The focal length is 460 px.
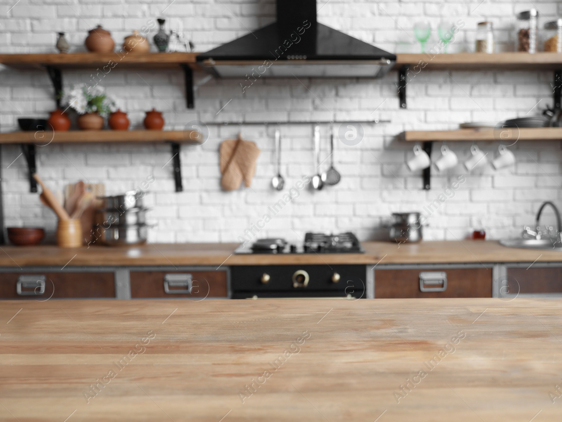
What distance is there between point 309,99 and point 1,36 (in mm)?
2035

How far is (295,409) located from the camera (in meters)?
0.58

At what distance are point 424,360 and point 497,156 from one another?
2562 millimetres

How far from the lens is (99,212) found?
279cm

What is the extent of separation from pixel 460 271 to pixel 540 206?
3.24 ft

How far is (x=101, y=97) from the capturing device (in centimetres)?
282

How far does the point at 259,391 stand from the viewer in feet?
2.10

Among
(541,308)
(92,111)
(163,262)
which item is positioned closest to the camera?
(541,308)

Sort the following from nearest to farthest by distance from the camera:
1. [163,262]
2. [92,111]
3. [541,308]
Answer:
[541,308] → [163,262] → [92,111]

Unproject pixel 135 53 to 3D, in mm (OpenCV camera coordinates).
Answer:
(-846, -912, 2677)

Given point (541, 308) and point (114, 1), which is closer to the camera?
point (541, 308)

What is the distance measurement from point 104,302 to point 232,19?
92.9 inches

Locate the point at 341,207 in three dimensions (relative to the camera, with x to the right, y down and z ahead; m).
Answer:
(0.40, -0.02, 3.04)

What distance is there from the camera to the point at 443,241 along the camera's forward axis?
9.74ft

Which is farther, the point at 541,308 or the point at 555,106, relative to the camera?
the point at 555,106

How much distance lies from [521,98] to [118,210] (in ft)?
8.56

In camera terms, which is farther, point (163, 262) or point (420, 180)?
point (420, 180)

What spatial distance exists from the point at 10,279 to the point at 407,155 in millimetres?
2428

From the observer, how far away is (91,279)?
2.38 m

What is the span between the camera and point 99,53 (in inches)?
105

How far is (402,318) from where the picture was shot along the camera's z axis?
0.97 meters

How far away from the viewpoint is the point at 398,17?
297 centimetres

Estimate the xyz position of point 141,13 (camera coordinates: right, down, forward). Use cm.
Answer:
(-90, -127, 297)
